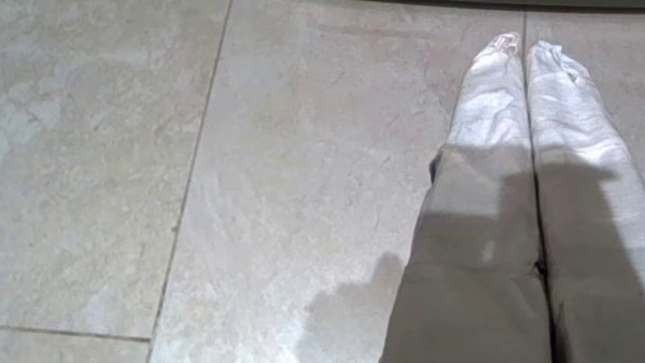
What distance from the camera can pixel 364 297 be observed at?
0.694m

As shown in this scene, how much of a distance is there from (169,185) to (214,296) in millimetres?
124

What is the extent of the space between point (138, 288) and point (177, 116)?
17.6 cm

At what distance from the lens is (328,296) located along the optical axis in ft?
2.302

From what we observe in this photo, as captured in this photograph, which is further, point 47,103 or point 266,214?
point 47,103

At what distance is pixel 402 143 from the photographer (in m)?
0.733

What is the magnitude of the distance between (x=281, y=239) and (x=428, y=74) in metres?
0.228

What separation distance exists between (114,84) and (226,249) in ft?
0.734

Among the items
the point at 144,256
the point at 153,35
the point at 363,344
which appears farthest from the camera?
the point at 153,35

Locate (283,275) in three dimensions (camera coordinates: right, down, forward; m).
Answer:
(-0.034, 0.087, 0.715)

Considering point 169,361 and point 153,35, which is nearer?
point 169,361

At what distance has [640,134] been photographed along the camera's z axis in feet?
2.266

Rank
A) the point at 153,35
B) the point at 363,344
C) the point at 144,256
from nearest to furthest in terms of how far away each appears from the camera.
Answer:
the point at 363,344 → the point at 144,256 → the point at 153,35

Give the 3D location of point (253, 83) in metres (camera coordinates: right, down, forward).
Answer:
(-0.071, -0.107, 0.780)

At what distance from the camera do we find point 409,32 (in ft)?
2.524

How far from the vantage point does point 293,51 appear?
0.785m

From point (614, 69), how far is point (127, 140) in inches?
20.33

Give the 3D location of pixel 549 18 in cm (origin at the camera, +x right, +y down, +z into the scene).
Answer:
(24.8, -18.0, 74.5)

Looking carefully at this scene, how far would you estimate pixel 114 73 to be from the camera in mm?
807

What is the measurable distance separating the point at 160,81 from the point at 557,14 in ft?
1.428

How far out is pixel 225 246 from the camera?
73.4 centimetres

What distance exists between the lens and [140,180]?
76.9 cm

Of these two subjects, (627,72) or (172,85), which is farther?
(172,85)
